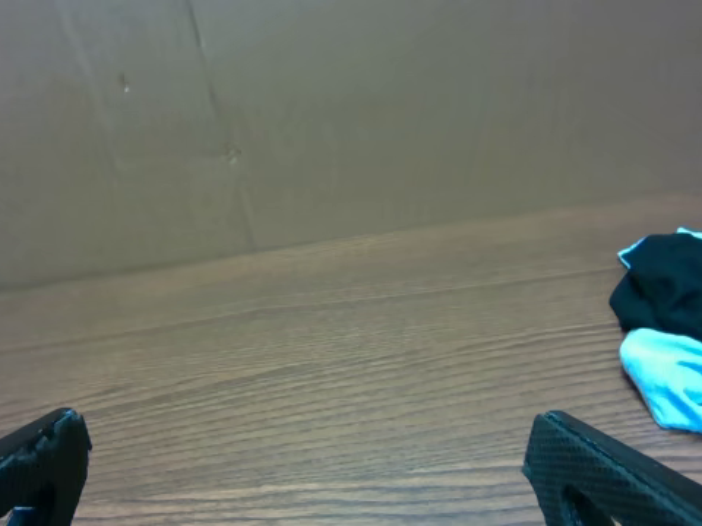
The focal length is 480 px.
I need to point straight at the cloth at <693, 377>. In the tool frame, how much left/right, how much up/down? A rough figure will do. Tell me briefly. It's 24cm right and 12cm down in the gripper's frame.
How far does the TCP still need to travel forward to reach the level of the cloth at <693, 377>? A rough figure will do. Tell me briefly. Still 17cm.
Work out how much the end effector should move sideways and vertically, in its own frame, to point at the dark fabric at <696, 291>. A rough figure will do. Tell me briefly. You'd move 28cm right and 9cm down.
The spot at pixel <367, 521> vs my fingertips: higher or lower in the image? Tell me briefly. The spot at pixel <367, 521> is lower in the image.
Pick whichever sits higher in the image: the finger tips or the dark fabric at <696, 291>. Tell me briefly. The dark fabric at <696, 291> is higher in the image.
